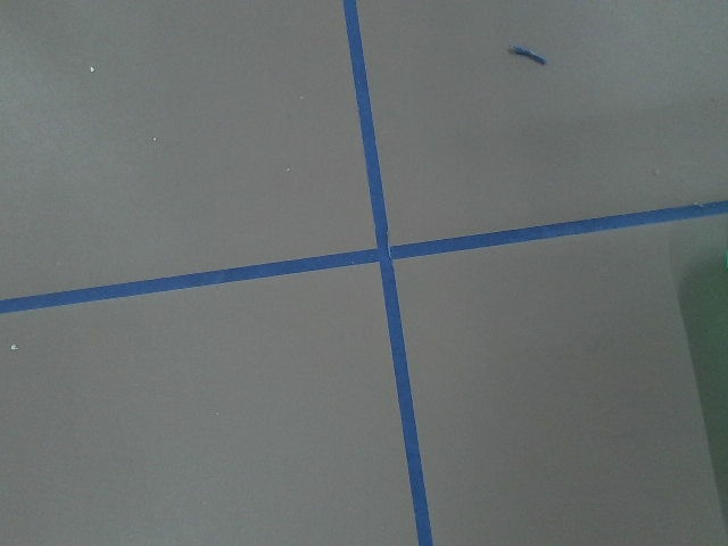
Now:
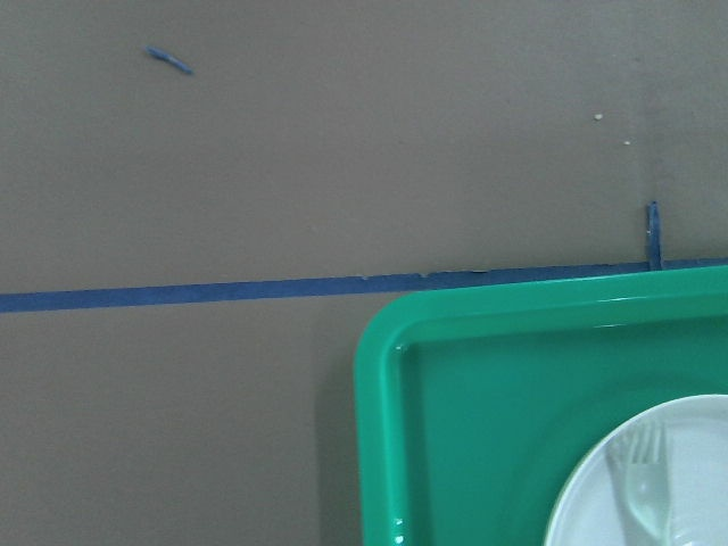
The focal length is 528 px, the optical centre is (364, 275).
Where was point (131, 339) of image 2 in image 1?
[537, 265]
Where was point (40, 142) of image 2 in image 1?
[446, 128]
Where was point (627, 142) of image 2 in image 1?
out of view
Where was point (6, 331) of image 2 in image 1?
[448, 267]
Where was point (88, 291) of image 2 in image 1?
[500, 233]
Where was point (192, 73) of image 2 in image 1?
[549, 62]
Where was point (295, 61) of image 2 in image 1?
[624, 44]
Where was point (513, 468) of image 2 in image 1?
out of view
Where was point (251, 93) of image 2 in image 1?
[596, 73]
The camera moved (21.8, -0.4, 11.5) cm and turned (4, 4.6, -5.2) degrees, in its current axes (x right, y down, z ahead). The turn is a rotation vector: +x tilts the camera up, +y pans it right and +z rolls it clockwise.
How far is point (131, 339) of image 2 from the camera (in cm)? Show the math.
Same point in image 1: (537, 265)
Lens distortion: small
With the camera's turn undone = (537, 265) rotated by (-4, -4.6, 5.2) degrees = (490, 315)
Disparity in x = 490 − 131 = 359 px
Pixels from centre = 490 − 364 = 126 px
Depth = (focal length × move right − pixels from centre × move ahead) / disparity = (528 × 21.8 − 126 × 11.5) / 359 = (11510.4 − 1449) / 359 = 10061.4 / 359 = 28.0 cm
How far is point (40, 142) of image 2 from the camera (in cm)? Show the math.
Same point in image 1: (446, 128)
Lens distortion: small
With the camera's turn undone = (446, 128) rotated by (-4, -4.6, 5.2) degrees = (413, 174)
Disparity in x = 413 − 40 = 373 px
Pixels from centre = 413 − 364 = 49 px
Depth = (focal length × move right − pixels from centre × move ahead) / disparity = (528 × 21.8 − 49 × 11.5) / 373 = (11510.4 − 563.5) / 373 = 10946.9 / 373 = 29.3 cm
